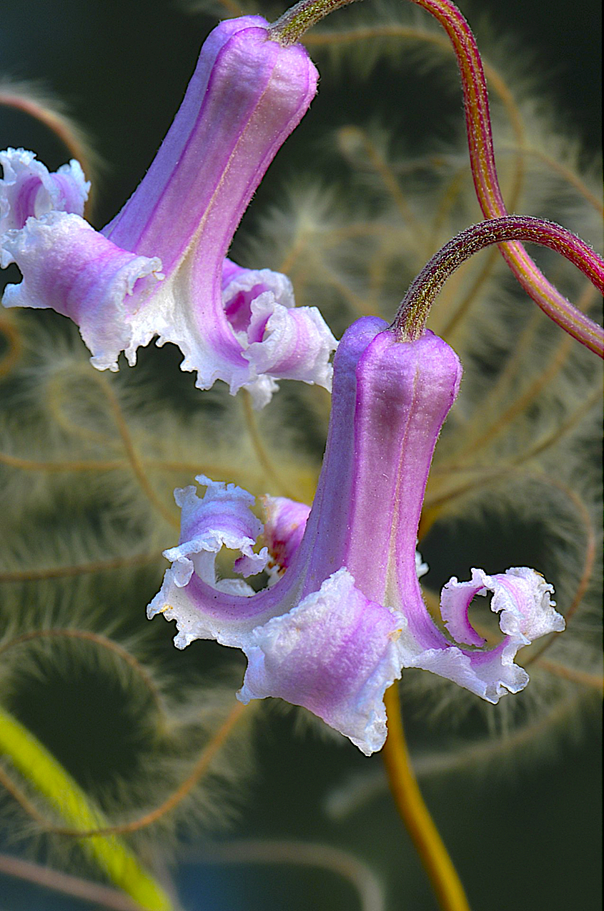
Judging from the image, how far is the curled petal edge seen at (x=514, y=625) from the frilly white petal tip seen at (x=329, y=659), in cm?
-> 1.7 cm.
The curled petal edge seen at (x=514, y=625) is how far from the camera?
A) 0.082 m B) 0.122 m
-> B
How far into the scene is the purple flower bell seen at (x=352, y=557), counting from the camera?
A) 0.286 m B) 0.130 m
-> B
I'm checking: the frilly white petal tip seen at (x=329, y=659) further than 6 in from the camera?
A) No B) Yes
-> A
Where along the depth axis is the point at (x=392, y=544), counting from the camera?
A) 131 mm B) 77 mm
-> A
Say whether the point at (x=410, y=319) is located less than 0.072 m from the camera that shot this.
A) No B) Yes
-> A
